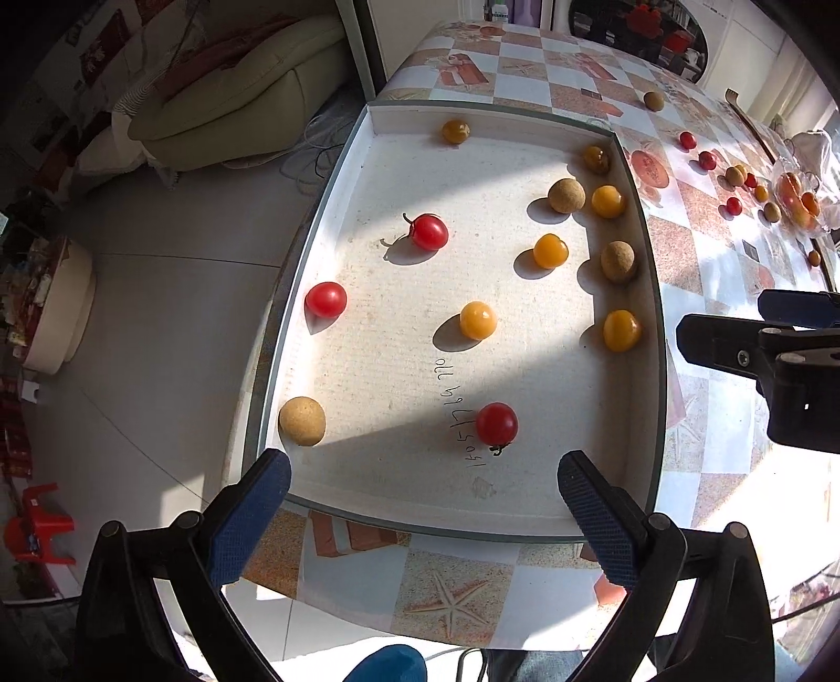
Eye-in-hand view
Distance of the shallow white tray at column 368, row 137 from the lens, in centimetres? 21.9 centimetres
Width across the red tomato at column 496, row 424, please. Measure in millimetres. 22 millimetres
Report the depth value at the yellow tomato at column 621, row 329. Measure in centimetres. 15.9 centimetres
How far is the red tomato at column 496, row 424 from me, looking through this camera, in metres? 0.152 metres
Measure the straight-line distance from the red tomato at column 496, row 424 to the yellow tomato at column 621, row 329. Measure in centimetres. 9.1 centimetres
